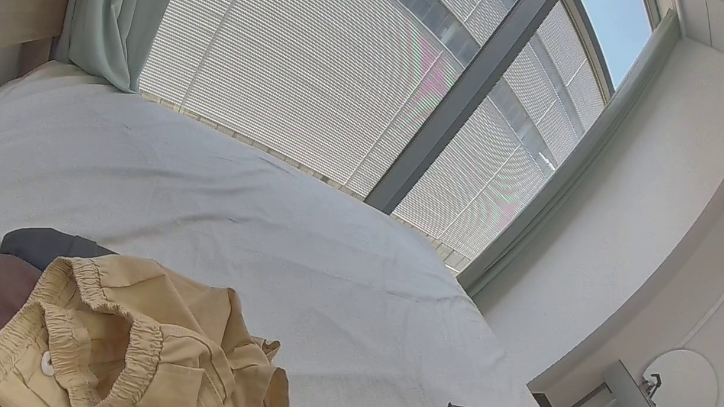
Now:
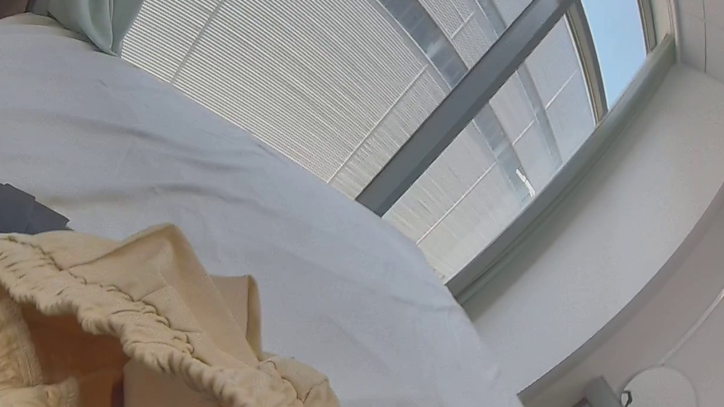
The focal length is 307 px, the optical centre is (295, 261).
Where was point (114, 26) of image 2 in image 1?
[130, 67]
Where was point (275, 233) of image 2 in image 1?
[276, 244]
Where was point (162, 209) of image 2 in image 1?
[184, 237]
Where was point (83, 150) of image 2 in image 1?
[120, 195]
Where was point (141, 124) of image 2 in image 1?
[162, 162]
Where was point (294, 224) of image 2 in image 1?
[295, 234]
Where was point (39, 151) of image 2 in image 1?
[89, 201]
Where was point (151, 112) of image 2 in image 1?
[170, 147]
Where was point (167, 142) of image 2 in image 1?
[185, 175]
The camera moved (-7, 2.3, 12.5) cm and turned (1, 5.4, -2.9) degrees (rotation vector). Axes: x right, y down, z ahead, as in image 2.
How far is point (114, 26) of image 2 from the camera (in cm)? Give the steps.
In image 1: (130, 67)
Lens distortion: too large to triangulate
Depth ~ 69.8 cm
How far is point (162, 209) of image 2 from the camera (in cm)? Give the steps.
In image 1: (184, 237)
Lens distortion: too large to triangulate
Depth ~ 39.5 cm
